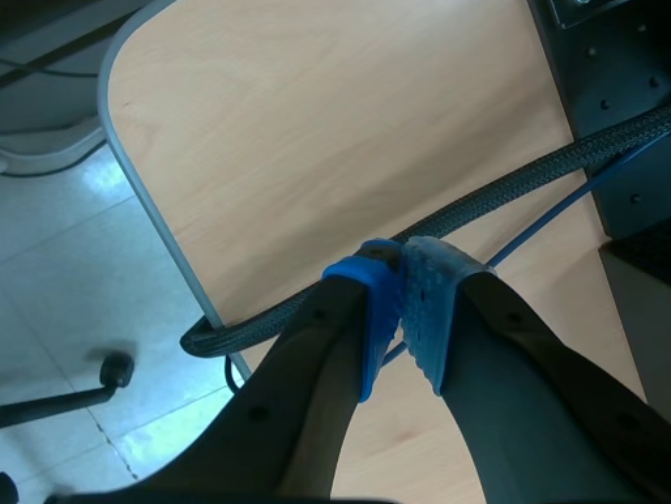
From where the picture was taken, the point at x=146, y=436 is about 1140mm away.
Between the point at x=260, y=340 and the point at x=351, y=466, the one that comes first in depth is the point at x=260, y=340.
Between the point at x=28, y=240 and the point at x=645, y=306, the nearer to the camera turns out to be the point at x=645, y=306.
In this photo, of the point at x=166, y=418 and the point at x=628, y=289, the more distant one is the point at x=166, y=418.
